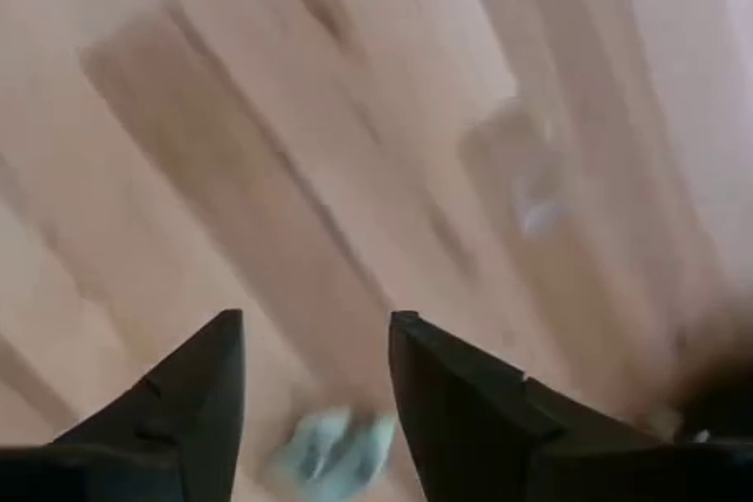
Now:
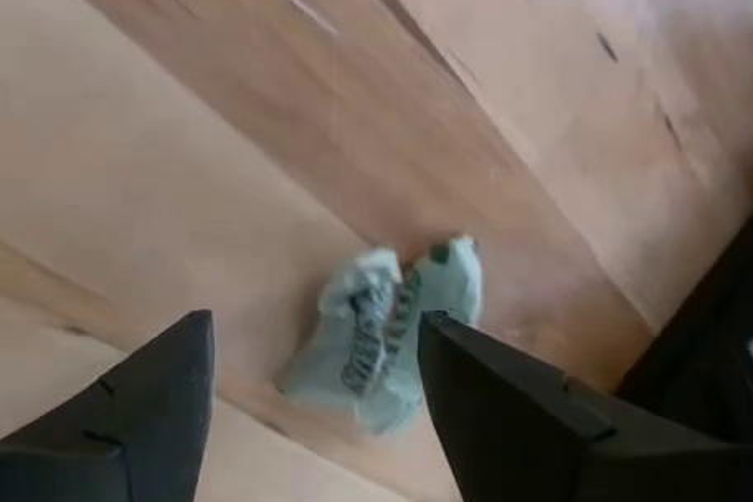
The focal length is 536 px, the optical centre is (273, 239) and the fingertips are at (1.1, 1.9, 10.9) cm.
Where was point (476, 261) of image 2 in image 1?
[386, 435]
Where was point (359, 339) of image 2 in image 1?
[311, 450]
